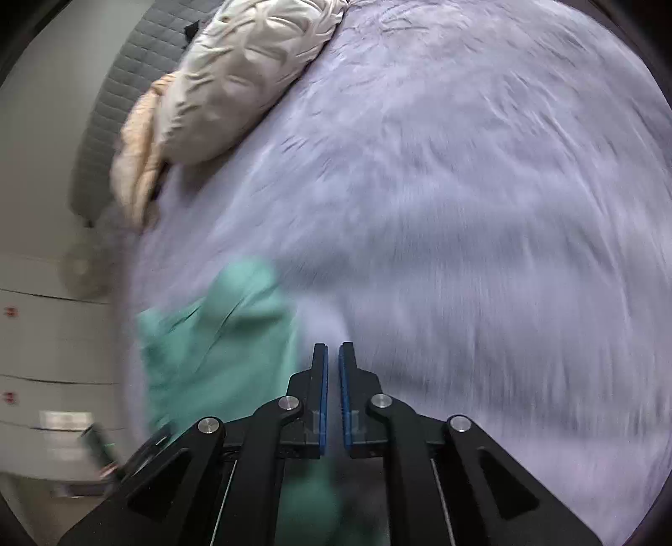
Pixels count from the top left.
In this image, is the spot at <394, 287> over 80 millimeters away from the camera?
yes
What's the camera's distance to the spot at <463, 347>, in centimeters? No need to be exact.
9 centimeters
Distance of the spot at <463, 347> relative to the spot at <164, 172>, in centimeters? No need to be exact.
66 centimeters
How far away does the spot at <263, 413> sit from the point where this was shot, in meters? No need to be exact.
0.07 meters
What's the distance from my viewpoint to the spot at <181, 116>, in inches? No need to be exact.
8 inches
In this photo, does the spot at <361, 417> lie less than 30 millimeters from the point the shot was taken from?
no
